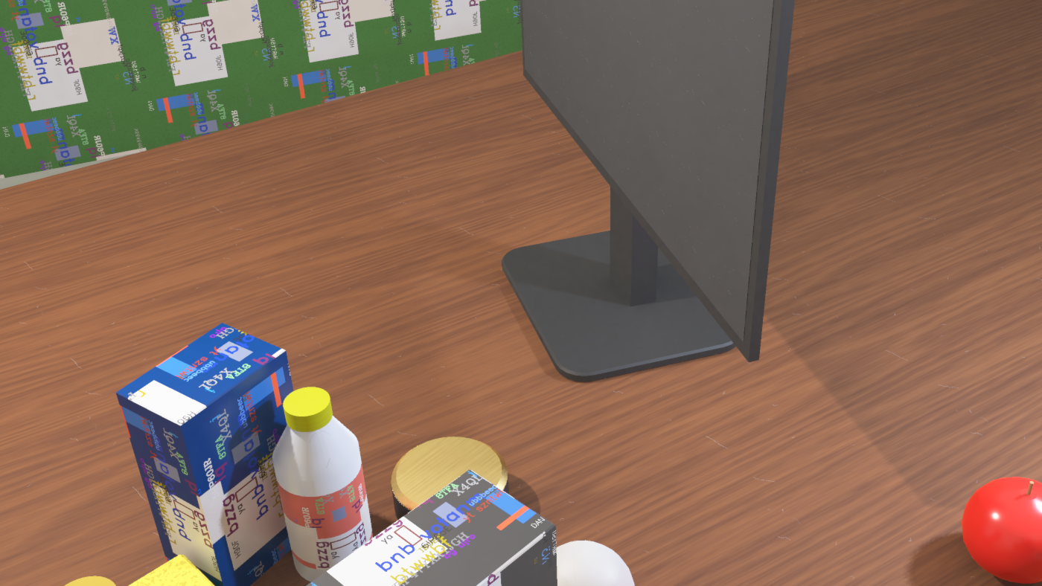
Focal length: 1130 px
**i need the depth for the box at (213, 452)**
Estimated at 0.710 m.

**Estimate the distance between the camera and the monitor at (667, 169).**
0.851 m, roughly.

**What's the camera depth reading for point (143, 512)?**
Maybe 0.846 m.

**Which of the bottle at (320, 484) and point (464, 211) is the camera farther from?**
Point (464, 211), I'd say.

